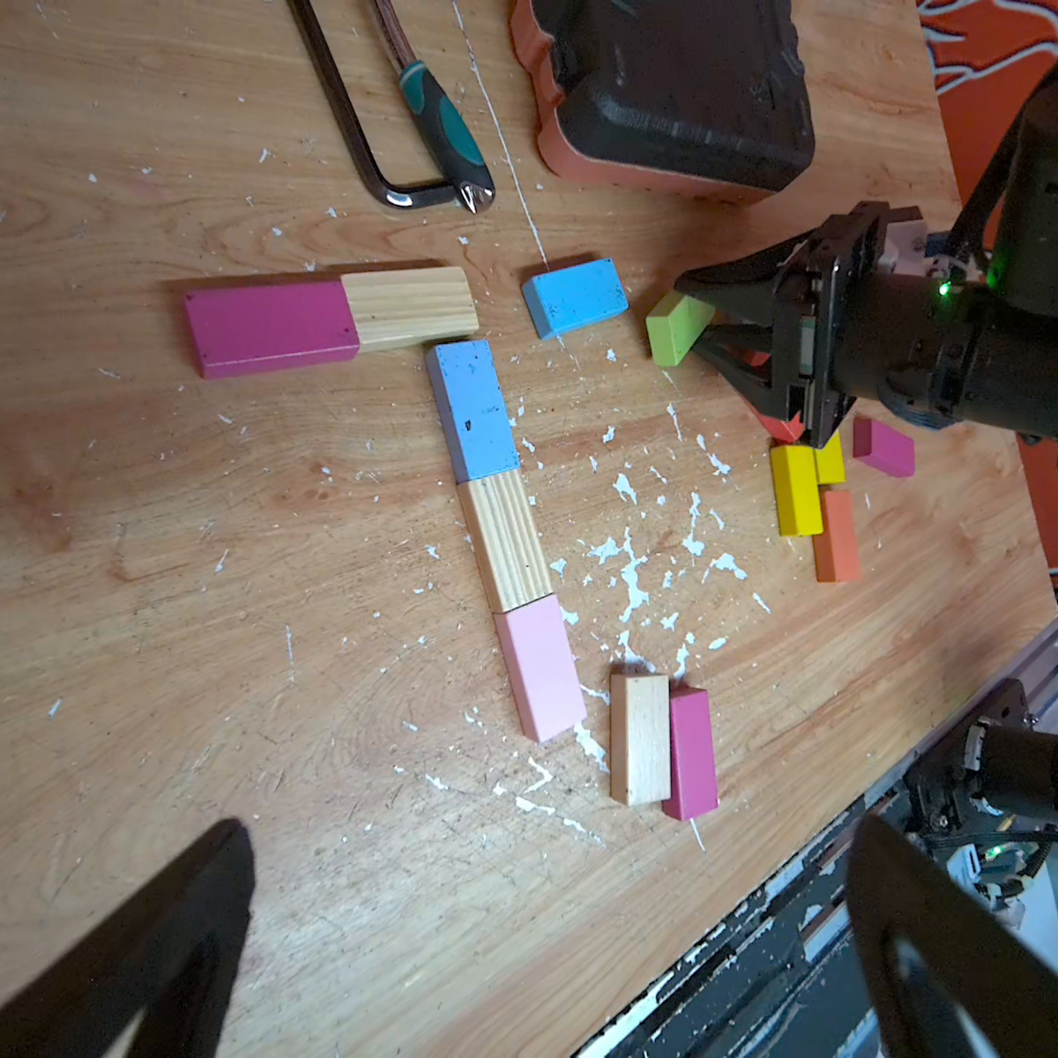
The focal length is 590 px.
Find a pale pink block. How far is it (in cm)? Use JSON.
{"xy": [532, 629], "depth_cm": 28.1}
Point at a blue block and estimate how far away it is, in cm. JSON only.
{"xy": [578, 295], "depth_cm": 32.1}
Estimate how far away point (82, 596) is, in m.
0.206
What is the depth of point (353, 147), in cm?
27.3
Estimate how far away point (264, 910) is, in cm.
22.3
